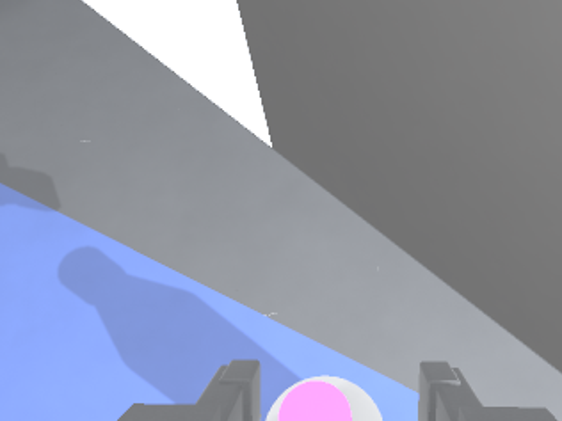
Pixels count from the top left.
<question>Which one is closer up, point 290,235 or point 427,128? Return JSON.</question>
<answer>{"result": "point 290,235"}</answer>
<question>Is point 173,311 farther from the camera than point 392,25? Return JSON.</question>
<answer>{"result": false}</answer>
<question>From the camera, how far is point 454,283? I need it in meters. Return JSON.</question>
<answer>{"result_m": 0.984}</answer>
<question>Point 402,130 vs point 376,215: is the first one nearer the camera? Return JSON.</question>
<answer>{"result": true}</answer>
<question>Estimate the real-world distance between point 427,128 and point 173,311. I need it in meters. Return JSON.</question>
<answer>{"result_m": 0.477}</answer>
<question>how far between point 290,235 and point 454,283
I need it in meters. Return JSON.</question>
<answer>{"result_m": 0.640}</answer>
